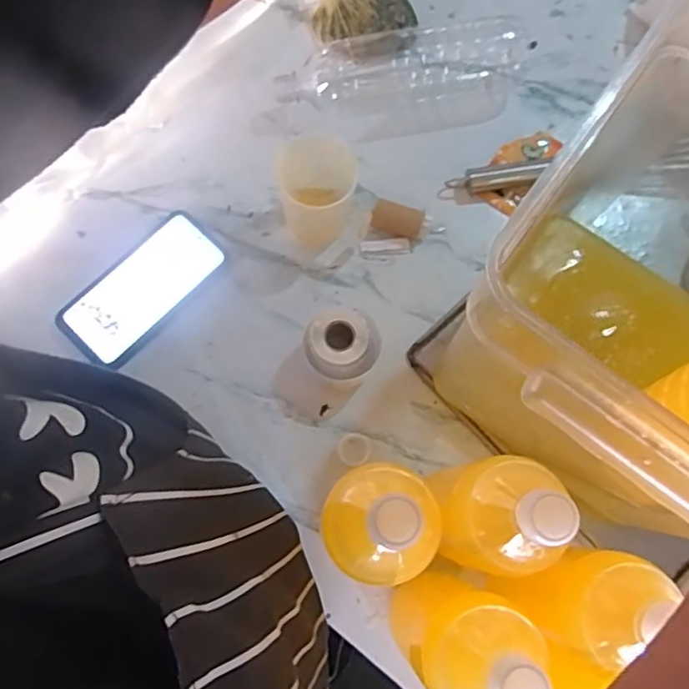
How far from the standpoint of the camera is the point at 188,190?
664 millimetres

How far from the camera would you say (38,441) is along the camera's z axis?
195mm

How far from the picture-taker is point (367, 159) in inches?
26.97

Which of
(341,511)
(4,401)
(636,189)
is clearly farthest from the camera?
(636,189)

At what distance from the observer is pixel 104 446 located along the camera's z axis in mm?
225

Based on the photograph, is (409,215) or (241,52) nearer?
(409,215)

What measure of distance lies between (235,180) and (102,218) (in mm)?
144

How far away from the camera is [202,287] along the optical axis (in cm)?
63.1

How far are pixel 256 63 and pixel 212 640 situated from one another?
632 millimetres

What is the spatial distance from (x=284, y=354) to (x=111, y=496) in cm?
40.1

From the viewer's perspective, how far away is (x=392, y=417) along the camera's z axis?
23.94 inches

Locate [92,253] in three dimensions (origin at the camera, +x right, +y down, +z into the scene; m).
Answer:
(-0.256, -0.093, 0.637)

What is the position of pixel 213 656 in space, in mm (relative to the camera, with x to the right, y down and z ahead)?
(-47, 112, 226)

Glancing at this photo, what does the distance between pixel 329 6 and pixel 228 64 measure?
0.426ft

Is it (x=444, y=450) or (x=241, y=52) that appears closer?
(x=444, y=450)

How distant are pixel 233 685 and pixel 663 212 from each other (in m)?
0.640

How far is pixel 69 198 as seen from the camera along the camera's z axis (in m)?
0.636

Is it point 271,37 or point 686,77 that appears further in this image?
point 271,37

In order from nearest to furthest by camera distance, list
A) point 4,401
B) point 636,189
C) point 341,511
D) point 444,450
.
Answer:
point 4,401, point 341,511, point 444,450, point 636,189

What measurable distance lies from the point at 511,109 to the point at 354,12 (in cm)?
20.2

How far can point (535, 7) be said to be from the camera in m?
0.727

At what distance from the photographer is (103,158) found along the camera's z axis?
0.639m

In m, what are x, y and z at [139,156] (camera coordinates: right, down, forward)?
(-0.215, -0.198, 0.661)
